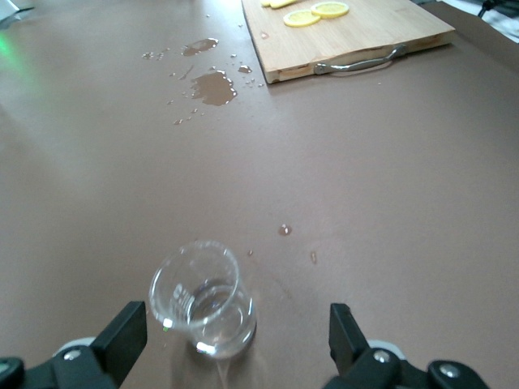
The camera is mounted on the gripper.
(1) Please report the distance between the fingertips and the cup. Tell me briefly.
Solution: The separation between the fingertips and the cup measures 6.4 cm.
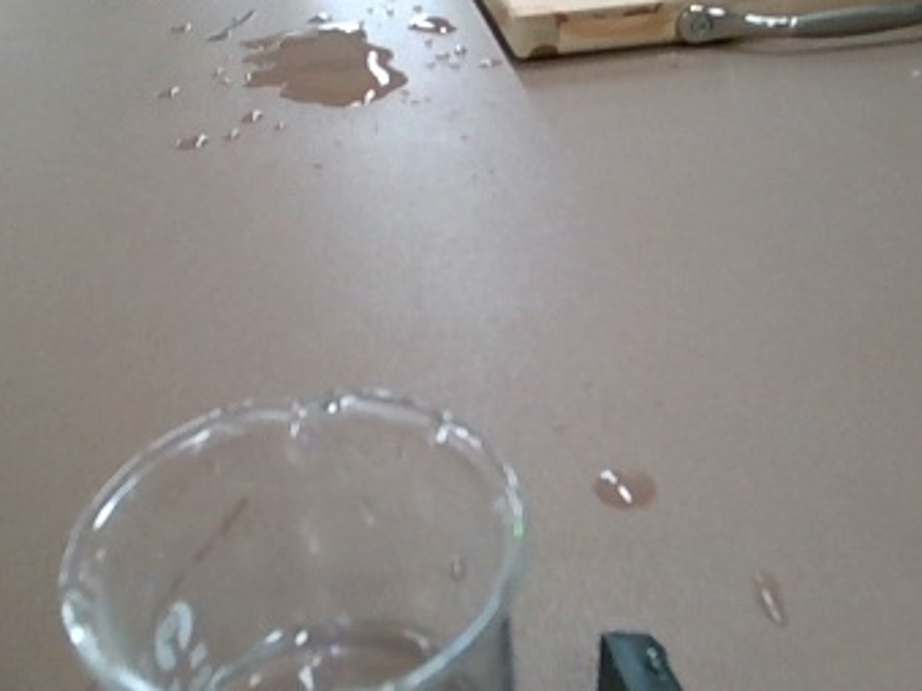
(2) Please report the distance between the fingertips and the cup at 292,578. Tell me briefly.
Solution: The separation between the fingertips and the cup at 292,578 measures 2.0 cm.
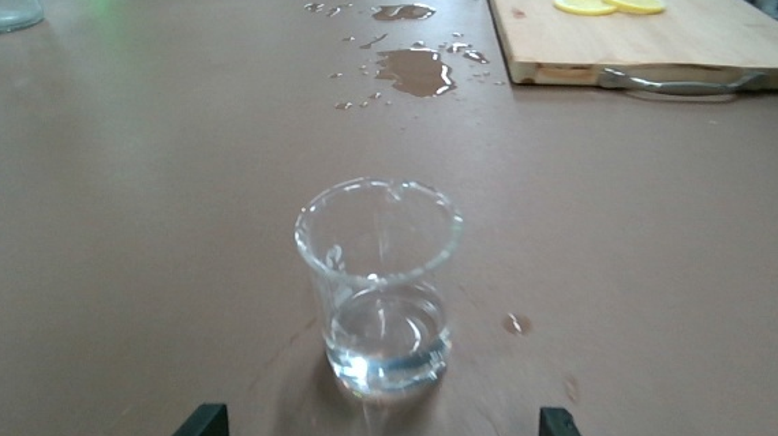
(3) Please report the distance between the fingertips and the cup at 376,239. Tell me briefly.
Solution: The separation between the fingertips and the cup at 376,239 measures 9.7 cm.
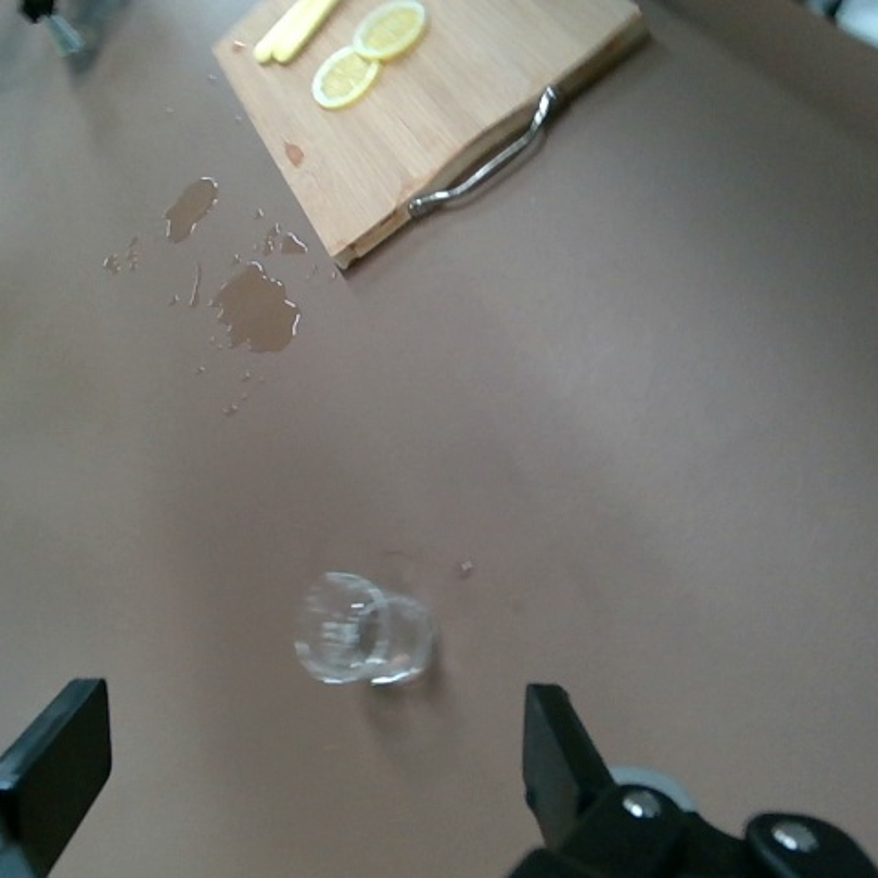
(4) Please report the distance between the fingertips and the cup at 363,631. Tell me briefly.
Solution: The separation between the fingertips and the cup at 363,631 measures 22.3 cm.
